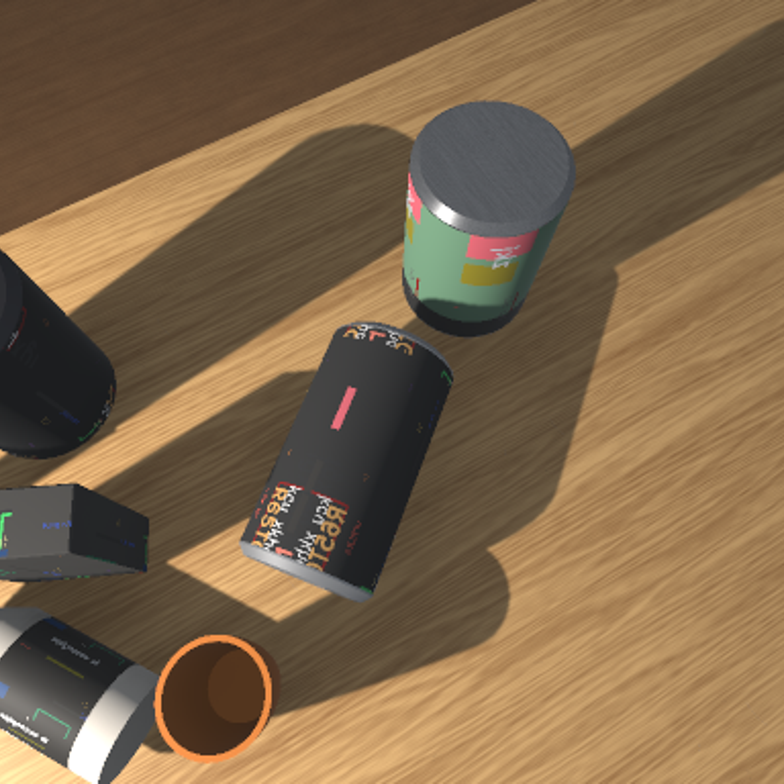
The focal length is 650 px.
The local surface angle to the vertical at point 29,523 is 90°.
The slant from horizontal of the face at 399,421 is 32°.
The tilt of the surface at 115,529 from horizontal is 90°.
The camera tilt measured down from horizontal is 70°.
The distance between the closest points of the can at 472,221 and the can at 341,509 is 3 centimetres.
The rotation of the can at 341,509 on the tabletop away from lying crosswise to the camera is 69°.
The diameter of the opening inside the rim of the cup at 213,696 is 4 centimetres.
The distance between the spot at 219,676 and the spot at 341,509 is 11 centimetres.
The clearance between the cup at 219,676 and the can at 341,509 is 3 centimetres.
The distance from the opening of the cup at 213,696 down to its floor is 6 centimetres.
